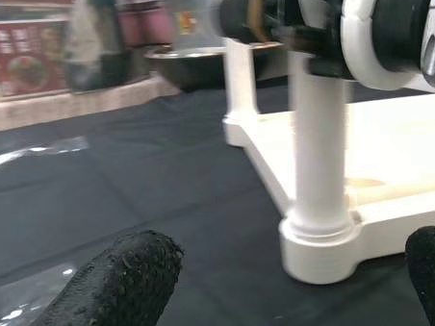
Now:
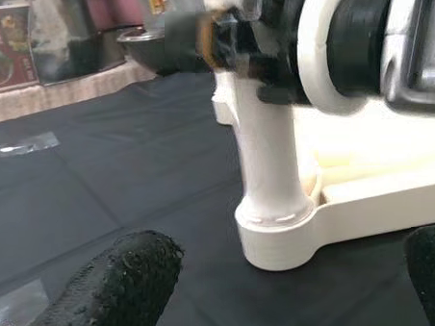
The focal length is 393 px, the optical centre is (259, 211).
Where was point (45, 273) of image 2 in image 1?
[75, 257]
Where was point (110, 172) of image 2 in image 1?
[135, 175]
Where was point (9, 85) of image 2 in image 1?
[42, 91]
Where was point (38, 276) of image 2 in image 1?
[69, 259]
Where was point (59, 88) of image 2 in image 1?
[87, 97]
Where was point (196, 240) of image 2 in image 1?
[211, 238]
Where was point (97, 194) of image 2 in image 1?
[123, 194]
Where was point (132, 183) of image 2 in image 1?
[155, 186]
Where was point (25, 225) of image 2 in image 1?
[57, 216]
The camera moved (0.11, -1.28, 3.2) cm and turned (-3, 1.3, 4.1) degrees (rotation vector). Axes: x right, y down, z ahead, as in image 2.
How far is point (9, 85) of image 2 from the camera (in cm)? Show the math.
Same point in image 1: (42, 91)
Lens distortion: small
Without the rotation = (42, 91) rotated by (3, -1.3, -4.1) degrees = (17, 83)
Parallax in x = 17 − 9 = 8 px, too small to triangulate
Depth by eye ≈ 98.6 cm
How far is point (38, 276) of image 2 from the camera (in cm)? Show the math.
Same point in image 1: (69, 259)
Lens distortion: small
Without the rotation = (69, 259) rotated by (3, -1.3, -4.1) degrees = (62, 252)
Parallax in x = 62 − 38 = 24 px
Pixels from centre = 62 − 259 = -197 px
Depth = (focal length × move right − pixels from centre × move ahead) / parallax = (393 × 0.11 − (-197) × 3.2) / 24 = (43.23 − (-630.4)) / 24 = 673.63 / 24 = 28.1 cm
